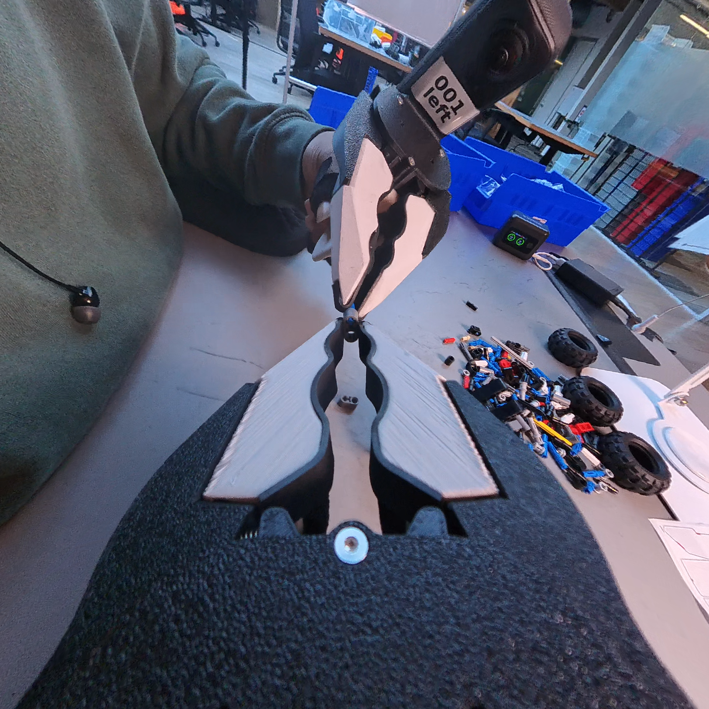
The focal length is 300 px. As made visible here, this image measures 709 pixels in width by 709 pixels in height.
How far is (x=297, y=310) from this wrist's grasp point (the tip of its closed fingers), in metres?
0.150

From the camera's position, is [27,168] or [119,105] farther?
[119,105]

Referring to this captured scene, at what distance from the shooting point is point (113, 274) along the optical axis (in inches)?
7.81

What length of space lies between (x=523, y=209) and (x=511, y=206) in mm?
33

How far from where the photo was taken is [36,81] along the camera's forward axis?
15.3 cm

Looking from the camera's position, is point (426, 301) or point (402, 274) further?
point (426, 301)

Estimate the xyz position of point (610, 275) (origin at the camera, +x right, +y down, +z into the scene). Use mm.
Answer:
(2624, -807, 3043)

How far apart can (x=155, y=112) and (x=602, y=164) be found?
630.0 centimetres

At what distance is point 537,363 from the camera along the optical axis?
0.357m

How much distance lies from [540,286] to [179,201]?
1.803 ft

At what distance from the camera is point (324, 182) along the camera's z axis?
0.189m

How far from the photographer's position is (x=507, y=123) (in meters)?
2.958

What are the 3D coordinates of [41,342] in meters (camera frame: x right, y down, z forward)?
(-0.155, -0.006, 0.148)

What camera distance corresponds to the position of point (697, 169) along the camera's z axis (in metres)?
3.286

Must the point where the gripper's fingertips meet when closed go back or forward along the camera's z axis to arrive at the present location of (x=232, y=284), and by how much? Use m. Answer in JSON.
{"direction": "forward", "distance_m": 0.132}

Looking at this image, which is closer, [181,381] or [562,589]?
[562,589]

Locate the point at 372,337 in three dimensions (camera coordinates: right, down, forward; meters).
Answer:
(0.007, -0.007, 0.120)

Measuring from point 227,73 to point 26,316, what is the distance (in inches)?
190.92

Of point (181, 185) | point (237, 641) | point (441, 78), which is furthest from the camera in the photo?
point (181, 185)

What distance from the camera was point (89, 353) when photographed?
172mm

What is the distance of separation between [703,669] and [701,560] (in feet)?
0.276

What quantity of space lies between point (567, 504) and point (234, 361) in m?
0.220

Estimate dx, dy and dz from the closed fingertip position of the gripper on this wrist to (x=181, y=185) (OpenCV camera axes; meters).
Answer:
(-0.193, -0.174, 0.180)

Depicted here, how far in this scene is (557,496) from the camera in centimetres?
6.4

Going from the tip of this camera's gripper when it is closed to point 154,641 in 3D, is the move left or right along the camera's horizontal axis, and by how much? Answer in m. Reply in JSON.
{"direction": "left", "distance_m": 0.028}

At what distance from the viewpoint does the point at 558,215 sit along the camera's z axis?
0.634 meters

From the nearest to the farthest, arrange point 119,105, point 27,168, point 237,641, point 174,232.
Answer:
point 237,641 < point 27,168 < point 119,105 < point 174,232
